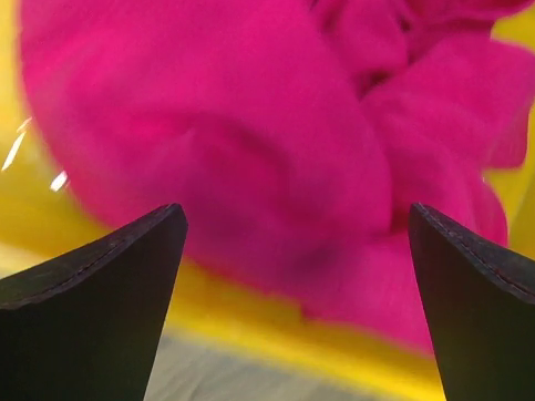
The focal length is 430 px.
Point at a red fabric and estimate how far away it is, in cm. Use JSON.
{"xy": [279, 64], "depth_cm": 17.6}
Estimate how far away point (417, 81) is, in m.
0.219
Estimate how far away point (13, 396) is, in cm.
6.8
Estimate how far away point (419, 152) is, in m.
0.206
